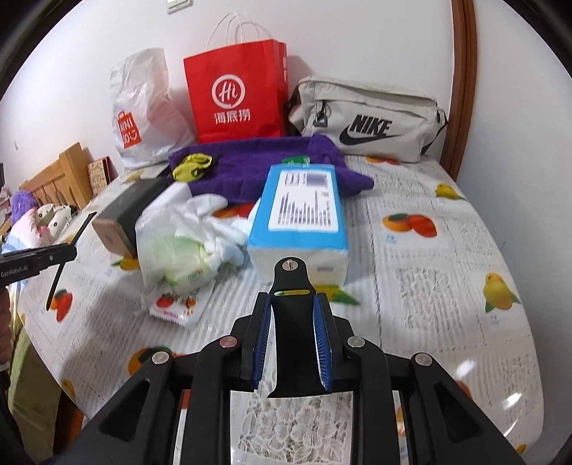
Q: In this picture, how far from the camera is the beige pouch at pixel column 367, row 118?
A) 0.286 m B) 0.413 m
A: B) 0.413 m
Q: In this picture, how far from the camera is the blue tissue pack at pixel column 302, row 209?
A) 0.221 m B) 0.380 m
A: A) 0.221 m
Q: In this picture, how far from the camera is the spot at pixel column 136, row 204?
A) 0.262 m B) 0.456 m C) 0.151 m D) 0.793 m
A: A) 0.262 m
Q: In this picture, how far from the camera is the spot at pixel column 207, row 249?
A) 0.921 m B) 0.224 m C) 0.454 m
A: B) 0.224 m
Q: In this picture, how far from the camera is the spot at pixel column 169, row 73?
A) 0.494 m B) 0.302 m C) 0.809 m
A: A) 0.494 m
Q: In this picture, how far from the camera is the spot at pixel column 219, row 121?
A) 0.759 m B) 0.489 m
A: B) 0.489 m
